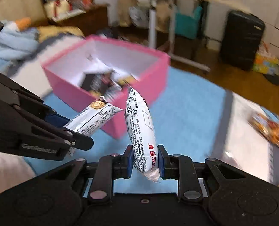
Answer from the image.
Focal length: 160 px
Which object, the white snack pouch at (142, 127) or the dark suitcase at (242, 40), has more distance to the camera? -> The dark suitcase is the more distant one.
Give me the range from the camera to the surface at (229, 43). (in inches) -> The depth is 45.4 inches.
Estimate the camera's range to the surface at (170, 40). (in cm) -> I'd estimate 118.1 centimetres.
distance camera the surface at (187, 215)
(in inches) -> Somewhere near 1.8 inches.
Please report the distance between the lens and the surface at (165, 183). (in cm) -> Its depth is about 27.3 centimetres.
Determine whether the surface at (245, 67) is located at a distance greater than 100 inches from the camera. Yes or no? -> No.
